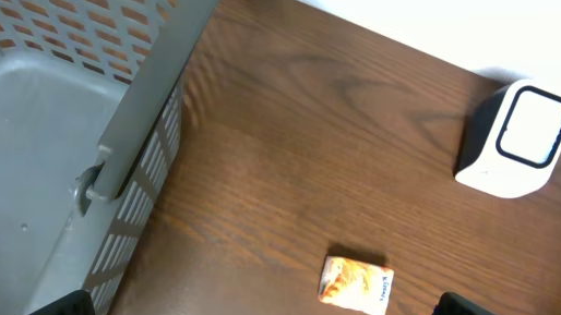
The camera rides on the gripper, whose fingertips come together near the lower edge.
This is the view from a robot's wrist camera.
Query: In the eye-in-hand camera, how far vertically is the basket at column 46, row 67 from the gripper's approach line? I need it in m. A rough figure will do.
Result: Up: 0.02 metres.
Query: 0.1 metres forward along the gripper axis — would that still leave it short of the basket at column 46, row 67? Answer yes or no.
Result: Yes.
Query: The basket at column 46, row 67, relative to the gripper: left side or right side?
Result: Left.
